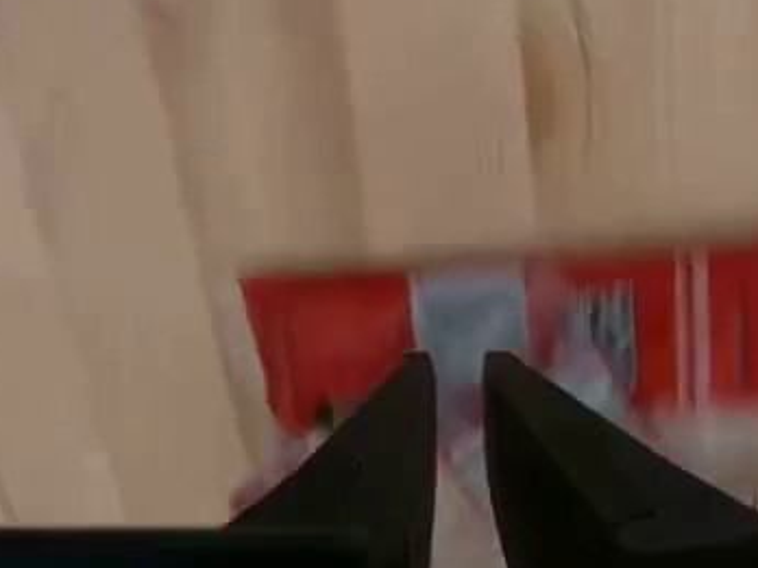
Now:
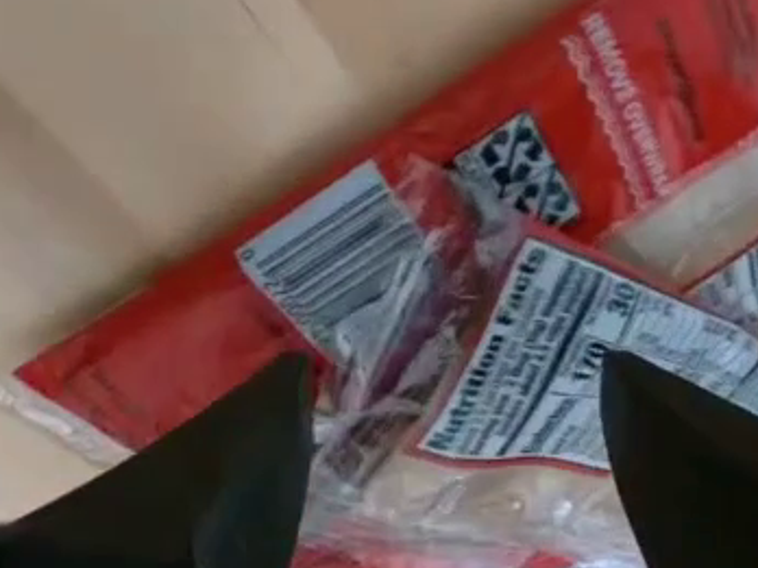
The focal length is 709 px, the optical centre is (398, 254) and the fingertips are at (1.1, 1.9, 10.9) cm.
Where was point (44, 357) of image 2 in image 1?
[263, 281]
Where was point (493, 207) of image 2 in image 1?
[581, 340]
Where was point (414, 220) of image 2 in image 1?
[527, 321]
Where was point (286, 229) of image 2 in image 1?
[446, 287]
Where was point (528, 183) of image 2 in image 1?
[611, 341]
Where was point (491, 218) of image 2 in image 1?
[576, 345]
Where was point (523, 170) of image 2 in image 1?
[612, 332]
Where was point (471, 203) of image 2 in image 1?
[568, 330]
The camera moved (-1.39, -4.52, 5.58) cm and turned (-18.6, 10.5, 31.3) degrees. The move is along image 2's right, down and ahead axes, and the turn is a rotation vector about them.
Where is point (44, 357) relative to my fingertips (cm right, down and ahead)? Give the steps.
In image 1: (263, 281)
Lens distortion: small
Without the rotation = (263, 281) rotated by (18.6, -10.5, -31.3) degrees = (95, 162)
Shift in y = 162 − 357 = -195 px
Pixels from centre = 162 − 254 = -92 px
Depth = (focal length × move down − pixels from centre × move ahead) ÷ shift = (709 × (-4.52) − (-92) × 5.58) ÷ (-195) = (-3204.68 − (-513.36)) ÷ (-195) = -2691.32 ÷ (-195) = 13.8 cm
Right of the camera = (x − centre x) × depth ÷ focal length = (44 − 398) × 13.8 ÷ 709 = -6.9 cm
Down from the camera = (y − centre y) × depth ÷ focal length = (357 − 254) × 13.8 ÷ 709 = 2.0 cm
From the fingertips = (right, down, depth) − fingertips = (-6.9, 2.0, 13.8) − (1.1, 1.9, 10.9) = (-8.0, 0.1, 2.9) cm
Between the fingers? no
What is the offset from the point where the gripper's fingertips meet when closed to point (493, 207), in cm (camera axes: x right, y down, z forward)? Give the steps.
In image 1: (581, 340)
Lens distortion: small
Without the rotation = (581, 340) rotated by (18.6, -10.5, -31.3) degrees = (412, 45)
Shift in y = 45 − 207 = -162 px
Pixels from centre = 45 − 254 = -209 px
Depth = (focal length × move down − pixels from centre × move ahead) ÷ shift = (709 × (-4.52) − (-209) × 5.58) ÷ (-162) = (-3204.68 − (-1166.22)) ÷ (-162) = -2038.46 ÷ (-162) = 12.6 cm
Right of the camera = (x − centre x) × depth ÷ focal length = (493 − 398) × 12.6 ÷ 709 = 1.7 cm
Down from the camera = (y − centre y) × depth ÷ focal length = (207 − 254) × 12.6 ÷ 709 = -0.8 cm
From the fingertips = (right, down, depth) − fingertips = (1.7, -0.8, 12.6) − (1.1, 1.9, 10.9) = (0.6, -2.7, 1.7) cm
Between the fingers? no
